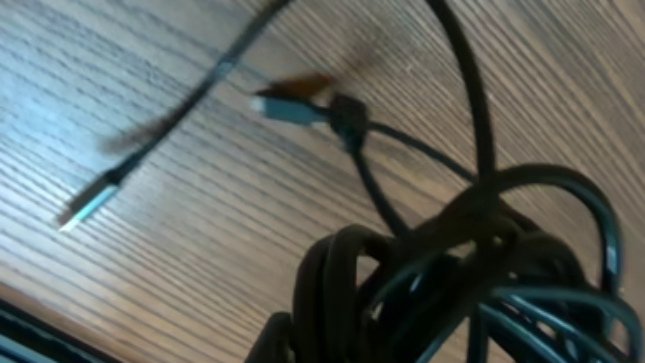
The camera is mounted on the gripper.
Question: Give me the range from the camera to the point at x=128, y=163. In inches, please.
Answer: 10.6 inches

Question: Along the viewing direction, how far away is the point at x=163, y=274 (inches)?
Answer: 12.0 inches

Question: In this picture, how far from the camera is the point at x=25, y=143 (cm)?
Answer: 26.1 centimeters

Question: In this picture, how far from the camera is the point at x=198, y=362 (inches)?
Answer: 13.4 inches

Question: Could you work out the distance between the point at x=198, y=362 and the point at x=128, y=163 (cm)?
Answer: 13.6 centimeters

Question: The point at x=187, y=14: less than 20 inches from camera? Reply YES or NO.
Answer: YES

